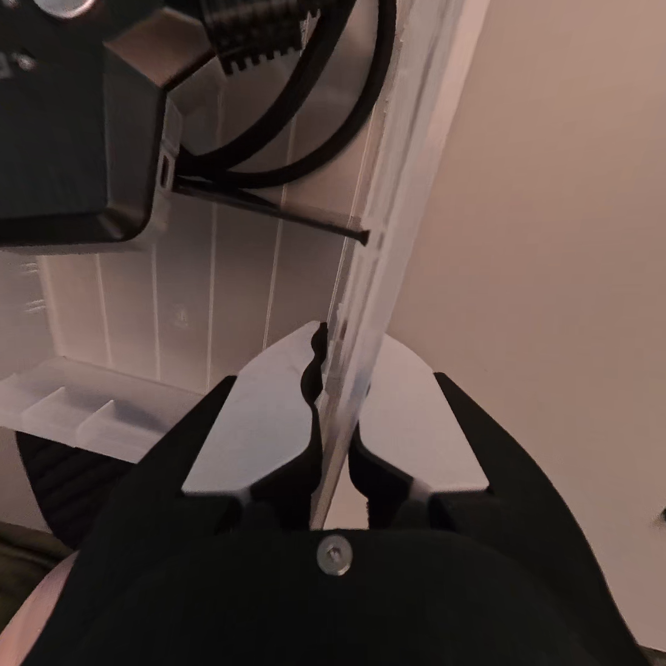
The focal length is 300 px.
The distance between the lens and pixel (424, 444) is 2.8 in.
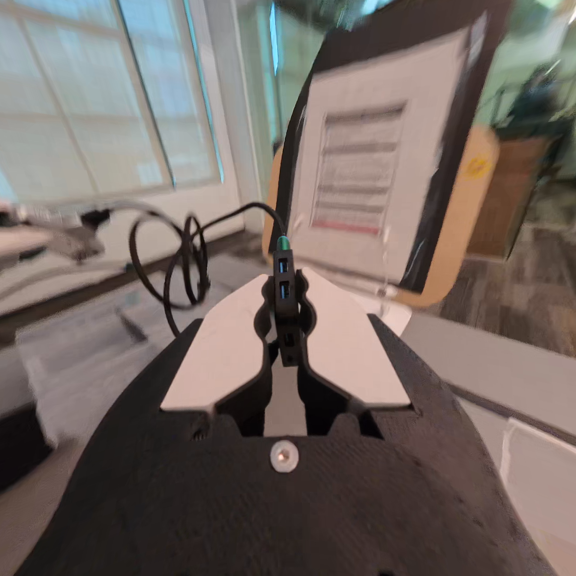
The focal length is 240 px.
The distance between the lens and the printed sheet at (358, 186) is 14.4 in.
